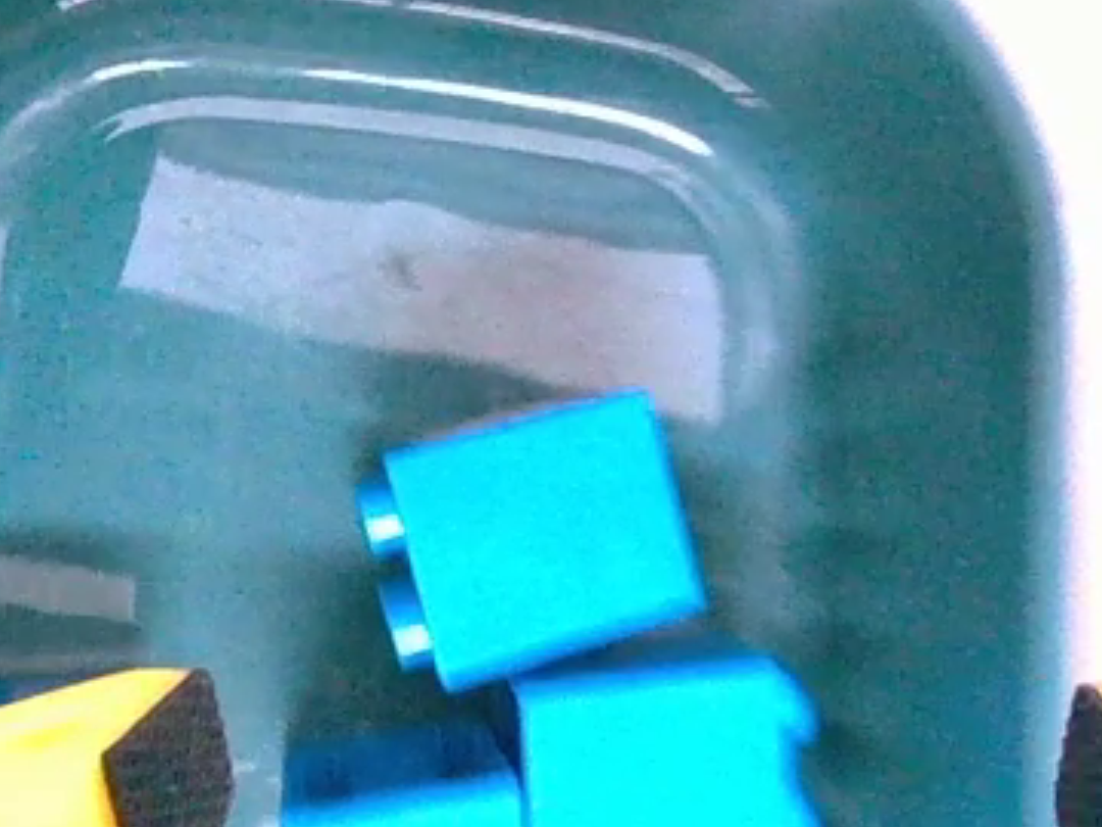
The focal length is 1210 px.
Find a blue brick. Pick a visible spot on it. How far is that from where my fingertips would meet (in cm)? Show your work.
Where the fingertips would meet: at (645, 738), depth ≈ 9.4 cm
Blue brick: at (528, 534), depth ≈ 16.7 cm
Forward = object depth - fingertip depth = 16.7 - 9.4 = 7.3 cm
Right of the fingertips ≈ -1.6 cm
Down from the fingertips ≈ -0.2 cm
Straight-line distance = √(forward² + right² + down²) = √(7.3² + (-1.6)² + (-0.2)²) = 7.5 cm
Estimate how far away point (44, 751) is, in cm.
7.6
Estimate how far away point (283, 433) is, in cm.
19.1
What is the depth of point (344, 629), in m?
0.190
